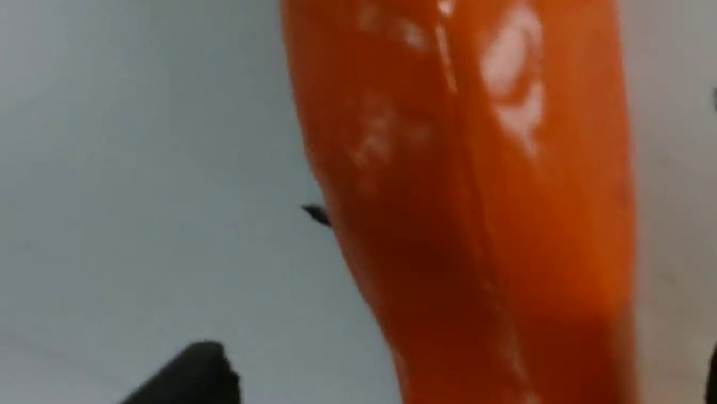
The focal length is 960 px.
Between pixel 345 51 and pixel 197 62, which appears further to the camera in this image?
pixel 197 62

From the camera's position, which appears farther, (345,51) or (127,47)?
(127,47)

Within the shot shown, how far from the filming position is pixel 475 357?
0.115 meters

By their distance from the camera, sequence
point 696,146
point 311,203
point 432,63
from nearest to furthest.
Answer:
point 432,63
point 696,146
point 311,203

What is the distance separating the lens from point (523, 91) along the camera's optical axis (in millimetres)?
104

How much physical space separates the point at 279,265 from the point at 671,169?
0.063 meters

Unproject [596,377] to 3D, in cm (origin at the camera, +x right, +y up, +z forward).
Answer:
(2.9, -2.1, 11.5)

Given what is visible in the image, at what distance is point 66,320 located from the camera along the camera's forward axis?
173mm

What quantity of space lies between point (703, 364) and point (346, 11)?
7.3 centimetres

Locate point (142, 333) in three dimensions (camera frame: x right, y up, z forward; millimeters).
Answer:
(-36, -22, 168)

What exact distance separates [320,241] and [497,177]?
0.053 m

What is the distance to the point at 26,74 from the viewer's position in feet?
0.534

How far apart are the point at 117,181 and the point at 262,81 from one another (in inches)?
1.24

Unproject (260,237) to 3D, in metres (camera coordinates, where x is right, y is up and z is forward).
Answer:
(-0.015, -0.006, 0.155)

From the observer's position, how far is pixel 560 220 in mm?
108

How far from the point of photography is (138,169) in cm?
16.0

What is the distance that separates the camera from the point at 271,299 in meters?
0.158

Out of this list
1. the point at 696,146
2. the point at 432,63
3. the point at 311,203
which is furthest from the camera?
the point at 311,203

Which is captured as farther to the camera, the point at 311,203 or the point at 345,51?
the point at 311,203

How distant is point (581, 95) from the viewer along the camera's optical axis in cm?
10.8

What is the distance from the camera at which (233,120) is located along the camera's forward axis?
152mm

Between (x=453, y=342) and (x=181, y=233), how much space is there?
0.199 ft
